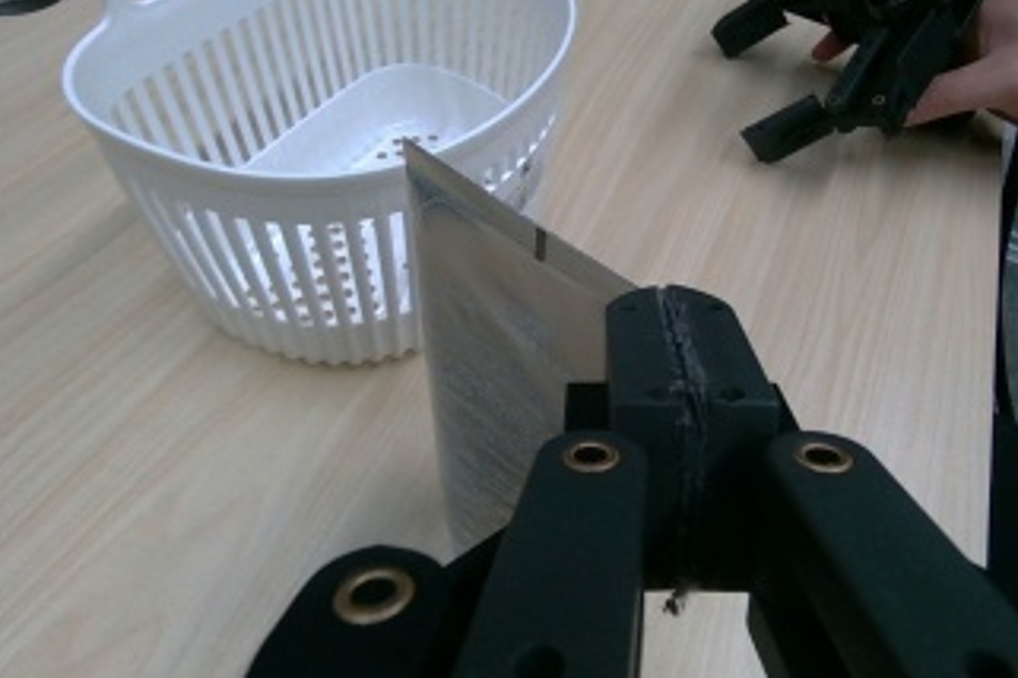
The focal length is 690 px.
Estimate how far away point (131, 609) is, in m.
0.195
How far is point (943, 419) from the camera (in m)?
0.278
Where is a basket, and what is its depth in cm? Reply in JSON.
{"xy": [372, 36], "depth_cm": 29.4}
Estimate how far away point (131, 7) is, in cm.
19.5
